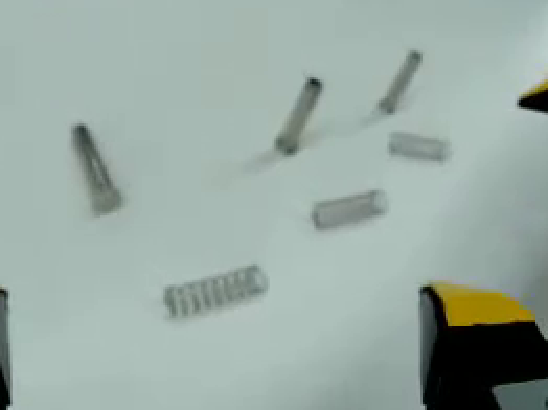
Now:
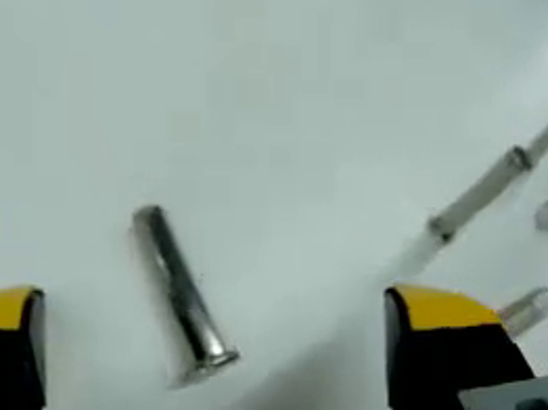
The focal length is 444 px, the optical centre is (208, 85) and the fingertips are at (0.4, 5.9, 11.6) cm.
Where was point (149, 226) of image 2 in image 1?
[81, 149]
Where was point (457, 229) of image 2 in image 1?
[301, 145]
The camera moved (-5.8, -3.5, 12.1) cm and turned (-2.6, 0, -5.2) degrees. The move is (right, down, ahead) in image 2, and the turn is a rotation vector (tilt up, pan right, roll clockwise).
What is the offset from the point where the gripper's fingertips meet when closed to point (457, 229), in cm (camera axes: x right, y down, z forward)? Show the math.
In image 1: (301, 145)
Lens distortion: too large to triangulate
Depth: about 17.5 cm
Right of the camera: about 11.5 cm
Down from the camera: about 6.7 cm
From the fingertips = (right, down, depth) - fingertips = (11.5, 6.7, 17.5) - (0.4, 5.9, 11.6) = (11.1, 0.8, 5.9) cm
Would the fingertips close on that exact spot? no
